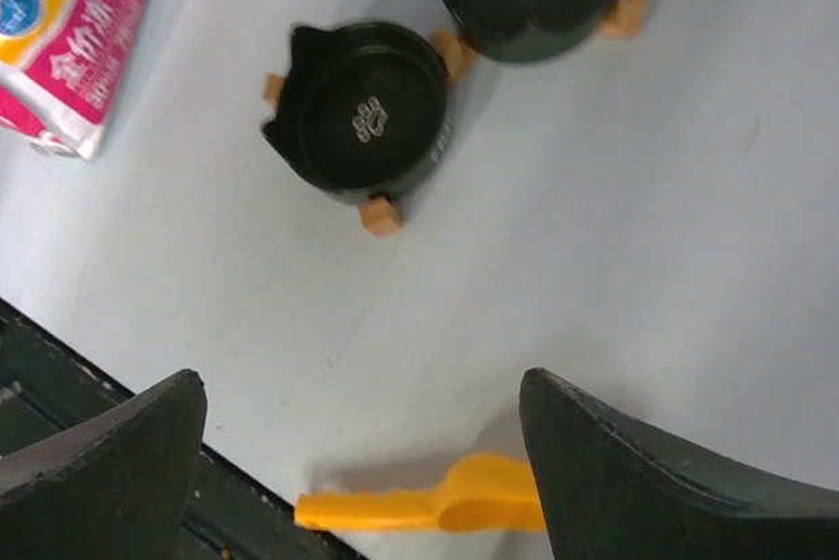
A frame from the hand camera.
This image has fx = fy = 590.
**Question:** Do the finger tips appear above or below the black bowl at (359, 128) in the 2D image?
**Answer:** The finger tips appear below the black bowl at (359, 128) in the 2D image.

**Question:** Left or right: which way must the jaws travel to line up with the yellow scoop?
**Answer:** Pretty sure it's right.

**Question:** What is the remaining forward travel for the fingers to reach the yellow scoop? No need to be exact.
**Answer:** I'd say 6 cm.

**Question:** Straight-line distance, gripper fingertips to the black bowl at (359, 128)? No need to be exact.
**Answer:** That's about 33 cm.

